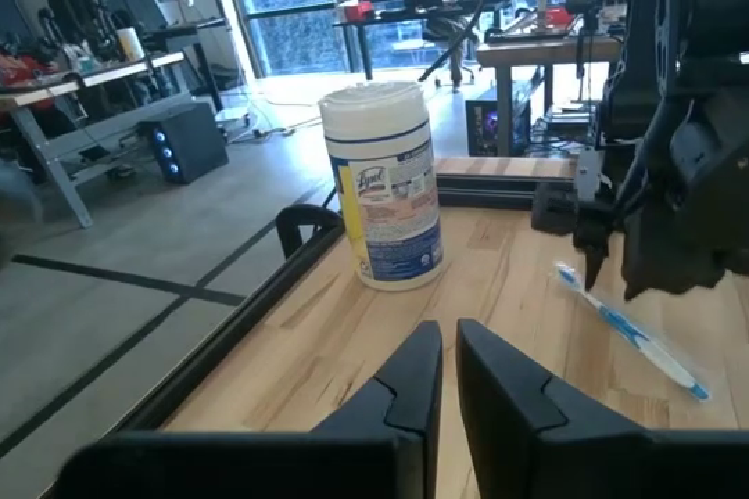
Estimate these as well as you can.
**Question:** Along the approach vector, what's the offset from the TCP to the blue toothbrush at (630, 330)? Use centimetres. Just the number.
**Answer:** 26.0

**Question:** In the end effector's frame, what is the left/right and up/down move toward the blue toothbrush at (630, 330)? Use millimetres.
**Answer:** right 187, down 148

